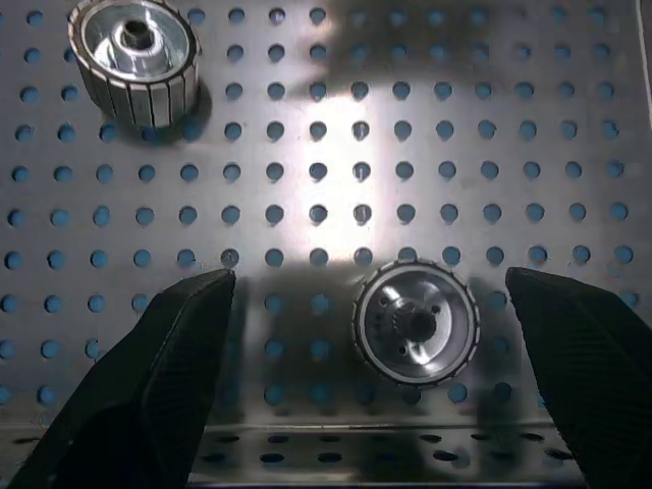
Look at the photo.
### How much is the distance from the roller at pixel x=417, y=321 to the spot at pixel x=260, y=120 in centimeters?
9.0cm

### How much distance separates the camera from the roller at pixel x=417, y=321 in centimeters?
12.9cm

### How far is the spot at pixel x=11, y=88 away from the spot at pixel x=584, y=216 in centimeters?
21.8cm

### What depth does the camera see the spot at pixel x=584, y=216 at in centimeters?
14.2cm

### Please report the distance between the lens and the spot at pixel x=132, y=251. Use centimeters.
13.9cm

